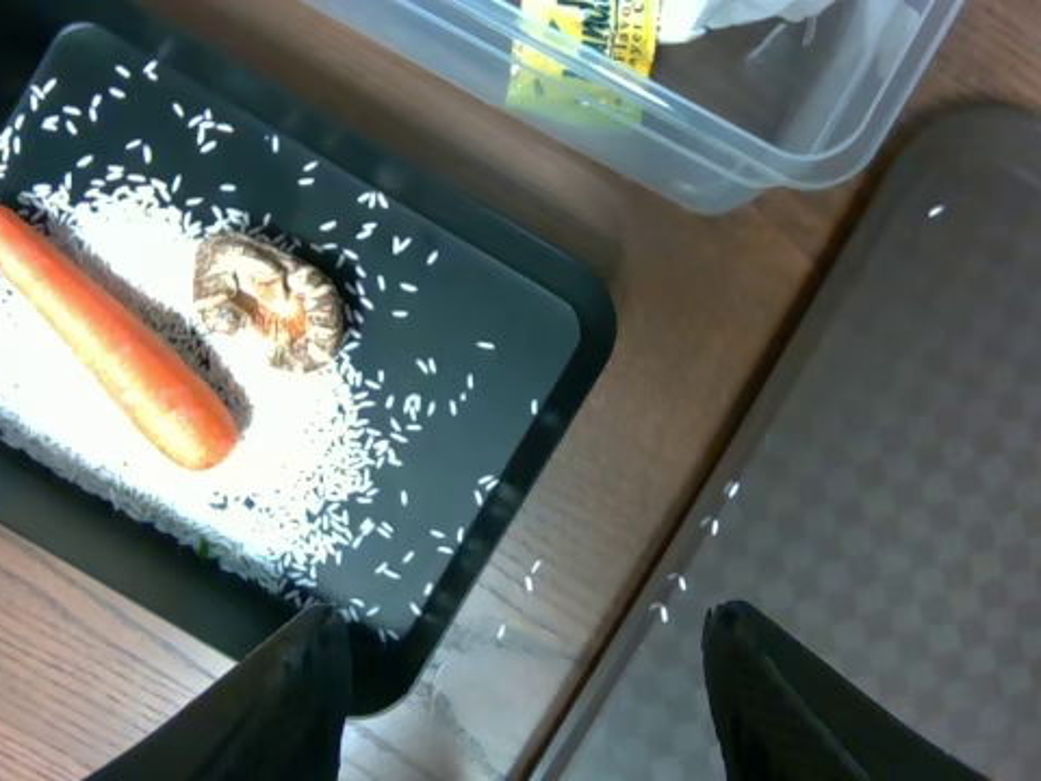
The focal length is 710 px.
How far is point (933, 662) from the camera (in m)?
0.29
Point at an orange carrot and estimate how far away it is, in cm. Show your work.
Pixel: (163, 393)
Opposite edges: (76, 354), (123, 306)
Span in pixels = √((123 - 76)² + (354 - 306)²) = 67 px
Physical span ≈ 2.4 cm
Depth = focal length × physical span / span in pixels = 710 × 2.4 / 67 = 25.4 cm
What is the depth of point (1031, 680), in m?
0.29
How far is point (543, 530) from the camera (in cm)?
29.5
